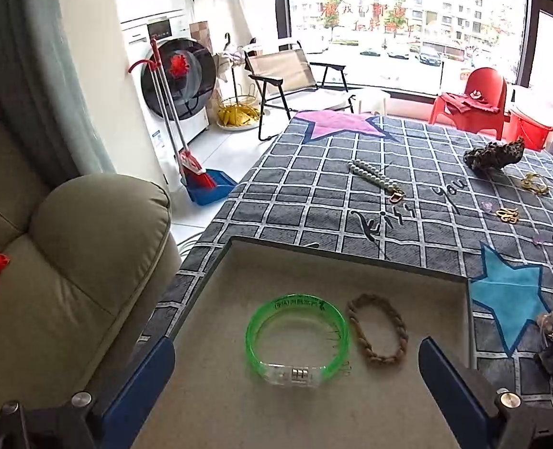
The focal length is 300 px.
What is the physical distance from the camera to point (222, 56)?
1.572 meters

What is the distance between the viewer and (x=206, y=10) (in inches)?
62.75

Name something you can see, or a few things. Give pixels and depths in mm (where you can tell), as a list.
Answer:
- braided bracelet (378, 329)
- green bangle (297, 341)
- beige tray (216, 279): 244 mm

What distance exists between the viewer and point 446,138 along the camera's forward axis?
0.462 meters

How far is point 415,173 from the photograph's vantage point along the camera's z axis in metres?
0.374

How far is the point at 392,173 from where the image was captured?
1.242ft

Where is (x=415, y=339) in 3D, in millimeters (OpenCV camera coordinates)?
(107, 87, 197)

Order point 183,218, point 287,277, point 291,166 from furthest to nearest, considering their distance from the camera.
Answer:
point 183,218, point 291,166, point 287,277

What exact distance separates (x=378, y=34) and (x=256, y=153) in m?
1.219

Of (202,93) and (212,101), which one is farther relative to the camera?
(212,101)

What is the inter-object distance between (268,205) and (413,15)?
2.012 metres

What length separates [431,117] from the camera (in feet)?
5.037

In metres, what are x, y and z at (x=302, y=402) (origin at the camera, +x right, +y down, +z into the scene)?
(0.017, 0.120, 0.175)

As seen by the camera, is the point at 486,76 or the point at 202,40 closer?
the point at 486,76

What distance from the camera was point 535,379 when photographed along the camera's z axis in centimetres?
14.7

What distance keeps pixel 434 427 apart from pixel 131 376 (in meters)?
0.191

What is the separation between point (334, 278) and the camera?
23.9cm

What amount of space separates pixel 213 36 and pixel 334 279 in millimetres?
2018
